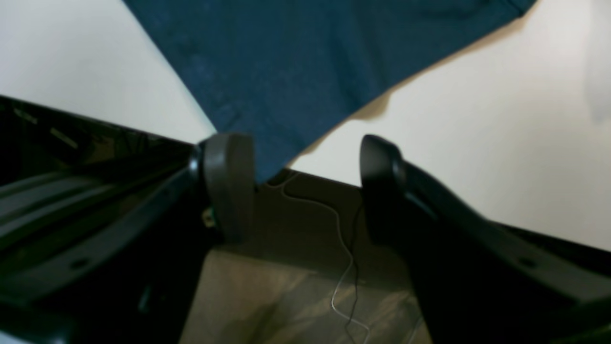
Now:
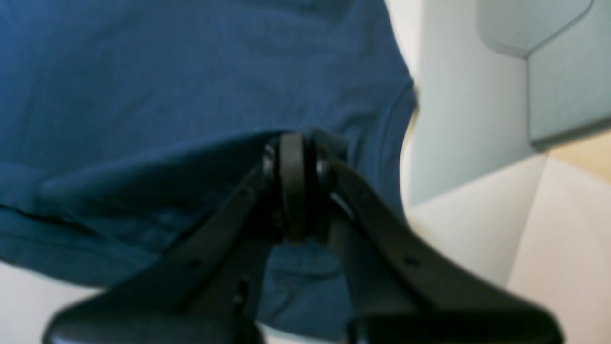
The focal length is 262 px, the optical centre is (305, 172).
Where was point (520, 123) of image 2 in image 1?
out of view
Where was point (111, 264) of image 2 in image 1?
out of view
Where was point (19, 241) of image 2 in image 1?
out of view
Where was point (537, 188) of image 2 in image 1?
out of view
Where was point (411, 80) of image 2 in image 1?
out of view
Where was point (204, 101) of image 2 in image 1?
out of view
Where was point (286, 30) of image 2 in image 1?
out of view
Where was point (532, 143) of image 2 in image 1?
out of view
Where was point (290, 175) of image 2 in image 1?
moved
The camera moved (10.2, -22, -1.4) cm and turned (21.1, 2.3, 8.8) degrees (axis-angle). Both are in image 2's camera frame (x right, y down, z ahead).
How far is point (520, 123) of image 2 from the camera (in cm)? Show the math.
Same point in image 1: out of view, so can't triangulate
Estimated depth ≈ 27.5 cm
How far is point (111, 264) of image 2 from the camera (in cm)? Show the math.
Same point in image 1: out of view, so can't triangulate
Estimated depth ≈ 18.6 cm
